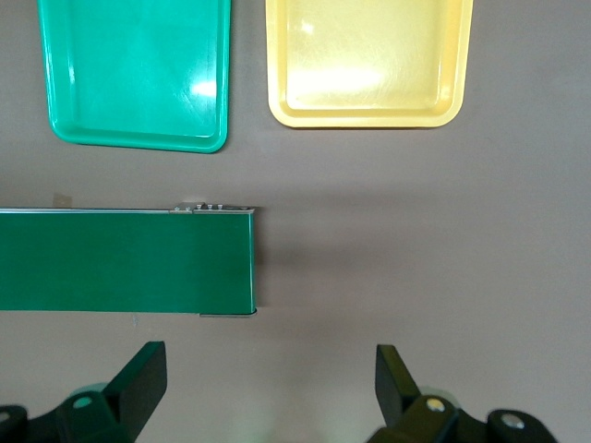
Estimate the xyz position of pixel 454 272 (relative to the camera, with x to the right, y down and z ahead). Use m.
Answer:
(0.252, 0.080, 0.572)

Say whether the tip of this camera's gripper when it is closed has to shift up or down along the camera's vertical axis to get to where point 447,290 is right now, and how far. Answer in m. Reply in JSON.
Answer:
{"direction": "down", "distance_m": 0.050}

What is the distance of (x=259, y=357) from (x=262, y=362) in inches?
0.44

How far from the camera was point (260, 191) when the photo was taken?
0.545 meters

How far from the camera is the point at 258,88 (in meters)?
0.509

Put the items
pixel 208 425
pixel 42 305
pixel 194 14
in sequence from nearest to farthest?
1. pixel 194 14
2. pixel 42 305
3. pixel 208 425

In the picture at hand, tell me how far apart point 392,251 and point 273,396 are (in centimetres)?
33.6

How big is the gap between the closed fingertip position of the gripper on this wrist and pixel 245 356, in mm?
492

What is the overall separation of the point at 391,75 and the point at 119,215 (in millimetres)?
425

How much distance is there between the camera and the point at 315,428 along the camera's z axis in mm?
653

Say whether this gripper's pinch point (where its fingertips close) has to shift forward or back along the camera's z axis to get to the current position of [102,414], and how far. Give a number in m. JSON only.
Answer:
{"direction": "back", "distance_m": 0.063}

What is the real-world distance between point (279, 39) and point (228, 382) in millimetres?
560

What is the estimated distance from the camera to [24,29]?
49.6cm

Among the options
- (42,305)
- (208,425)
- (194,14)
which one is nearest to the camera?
(194,14)

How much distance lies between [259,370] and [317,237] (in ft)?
0.862

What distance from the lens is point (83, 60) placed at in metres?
0.503

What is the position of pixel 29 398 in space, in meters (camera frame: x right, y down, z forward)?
(-0.490, 0.320, 0.646)

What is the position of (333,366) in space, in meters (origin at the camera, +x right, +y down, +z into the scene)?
(0.063, 0.250, 0.619)

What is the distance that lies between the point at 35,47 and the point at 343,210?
499mm

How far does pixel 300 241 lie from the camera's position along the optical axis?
56.4 centimetres

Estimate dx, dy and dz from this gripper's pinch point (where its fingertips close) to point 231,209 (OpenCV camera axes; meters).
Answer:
(-0.084, -0.078, 0.349)

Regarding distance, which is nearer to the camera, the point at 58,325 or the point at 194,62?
the point at 194,62

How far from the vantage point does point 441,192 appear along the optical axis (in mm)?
541

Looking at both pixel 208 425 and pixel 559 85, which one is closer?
pixel 559 85

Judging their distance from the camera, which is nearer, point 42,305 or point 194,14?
point 194,14

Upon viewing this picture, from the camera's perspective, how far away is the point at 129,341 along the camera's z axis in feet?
2.012

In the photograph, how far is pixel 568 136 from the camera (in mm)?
518
